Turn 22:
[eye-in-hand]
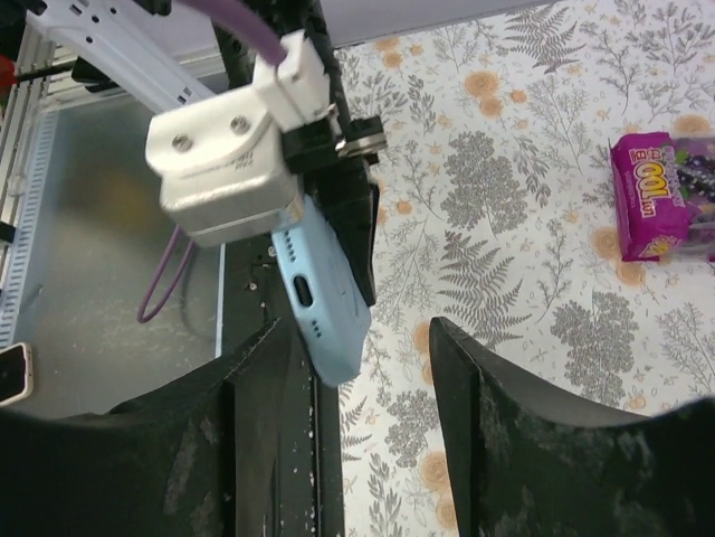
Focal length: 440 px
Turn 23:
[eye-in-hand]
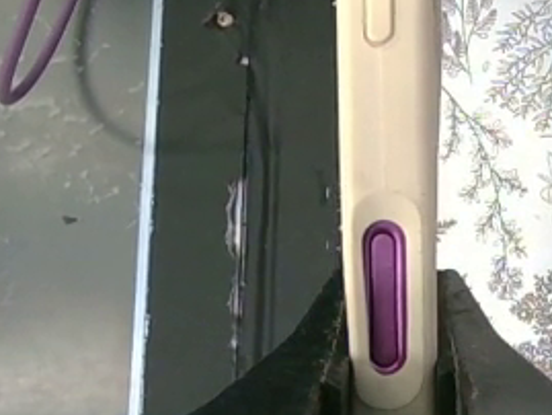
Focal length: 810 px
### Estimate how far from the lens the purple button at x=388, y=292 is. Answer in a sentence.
The z-distance from the camera to the purple button at x=388, y=292 is 3.9 inches.

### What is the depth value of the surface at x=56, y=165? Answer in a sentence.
The camera is separated from the surface at x=56, y=165 by 20.6 inches.

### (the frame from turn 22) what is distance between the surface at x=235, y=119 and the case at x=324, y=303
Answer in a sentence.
The straight-line distance between the surface at x=235, y=119 and the case at x=324, y=303 is 2.6 inches.

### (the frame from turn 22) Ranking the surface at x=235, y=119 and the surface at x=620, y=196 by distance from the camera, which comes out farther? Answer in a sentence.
Of the surface at x=235, y=119 and the surface at x=620, y=196, the camera is farther from the surface at x=620, y=196.

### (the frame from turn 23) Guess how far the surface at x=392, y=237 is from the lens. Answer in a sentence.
From the lens, the surface at x=392, y=237 is about 3.9 inches away.

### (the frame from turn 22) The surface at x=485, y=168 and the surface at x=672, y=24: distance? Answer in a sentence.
The distance from the surface at x=485, y=168 to the surface at x=672, y=24 is 12.7 inches.

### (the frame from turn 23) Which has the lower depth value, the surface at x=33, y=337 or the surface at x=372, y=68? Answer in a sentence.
From the camera's viewpoint, the closer of the surface at x=33, y=337 and the surface at x=372, y=68 is the surface at x=372, y=68.

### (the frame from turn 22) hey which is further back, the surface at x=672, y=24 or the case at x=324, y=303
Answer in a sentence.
Between the case at x=324, y=303 and the surface at x=672, y=24, the one that lies farther from the camera is the surface at x=672, y=24.

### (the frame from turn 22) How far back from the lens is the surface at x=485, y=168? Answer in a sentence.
The distance between the lens and the surface at x=485, y=168 is 22.5 inches.

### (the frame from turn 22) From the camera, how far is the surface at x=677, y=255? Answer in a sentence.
The camera's distance to the surface at x=677, y=255 comes out to 19.1 inches.

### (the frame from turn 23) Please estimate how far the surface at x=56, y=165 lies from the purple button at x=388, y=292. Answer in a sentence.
The segment joining the surface at x=56, y=165 and the purple button at x=388, y=292 has a length of 17.7 inches.

